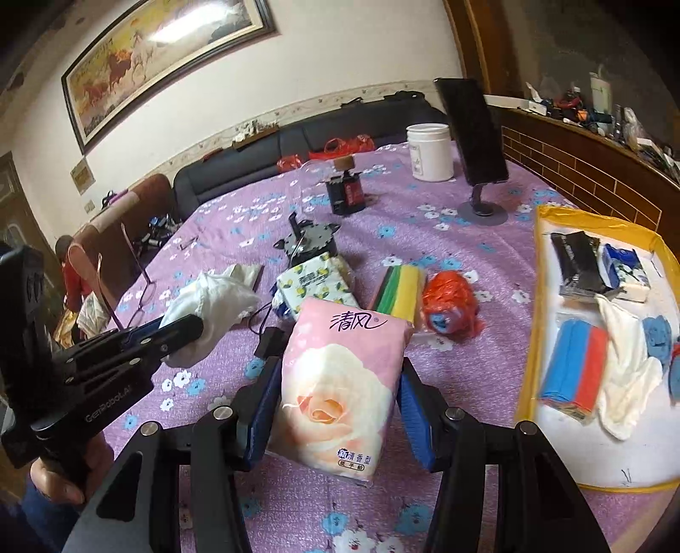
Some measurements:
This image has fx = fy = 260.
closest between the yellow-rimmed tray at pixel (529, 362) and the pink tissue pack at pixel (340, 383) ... pink tissue pack
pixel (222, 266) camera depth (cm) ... 39.4
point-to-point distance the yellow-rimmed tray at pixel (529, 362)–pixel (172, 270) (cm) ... 56.0
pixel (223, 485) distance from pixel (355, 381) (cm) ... 6.5
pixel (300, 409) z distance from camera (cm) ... 9.5
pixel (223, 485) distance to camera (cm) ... 4.7
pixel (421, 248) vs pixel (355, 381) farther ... pixel (421, 248)
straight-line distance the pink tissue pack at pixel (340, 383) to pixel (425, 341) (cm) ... 13.5
